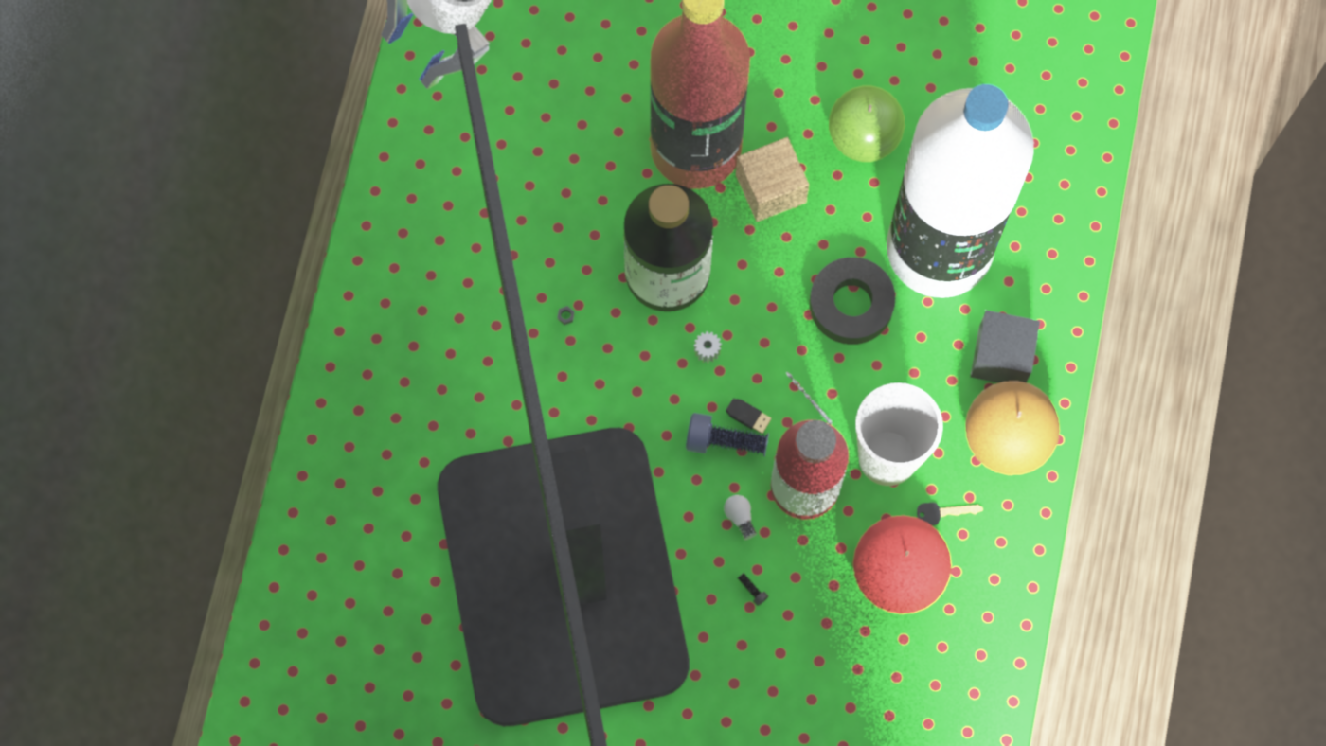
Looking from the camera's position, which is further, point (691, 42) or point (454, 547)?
point (454, 547)

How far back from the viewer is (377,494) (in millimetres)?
2078

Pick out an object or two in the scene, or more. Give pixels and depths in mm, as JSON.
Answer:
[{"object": "cup", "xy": [896, 432], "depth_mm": 2087}, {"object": "plug", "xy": [747, 415], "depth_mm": 2089}]

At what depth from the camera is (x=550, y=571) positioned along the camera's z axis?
6.731ft

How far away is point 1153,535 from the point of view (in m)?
2.802

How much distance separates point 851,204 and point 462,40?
540 mm

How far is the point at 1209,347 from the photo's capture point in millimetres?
2861

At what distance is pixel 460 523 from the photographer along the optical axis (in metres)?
2.062

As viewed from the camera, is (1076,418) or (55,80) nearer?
(55,80)

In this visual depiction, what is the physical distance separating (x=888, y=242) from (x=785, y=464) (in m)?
0.246

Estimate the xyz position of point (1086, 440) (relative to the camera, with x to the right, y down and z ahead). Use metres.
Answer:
(0.461, 0.074, 2.831)

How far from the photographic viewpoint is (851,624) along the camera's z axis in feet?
6.730

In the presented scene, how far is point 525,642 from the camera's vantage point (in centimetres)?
203.6

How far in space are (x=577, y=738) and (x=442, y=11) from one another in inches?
22.65

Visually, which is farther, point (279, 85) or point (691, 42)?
point (279, 85)

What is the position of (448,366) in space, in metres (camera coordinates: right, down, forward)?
(-0.174, -0.005, 2.108)

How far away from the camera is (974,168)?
1.881 m

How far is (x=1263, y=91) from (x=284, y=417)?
1.346 metres
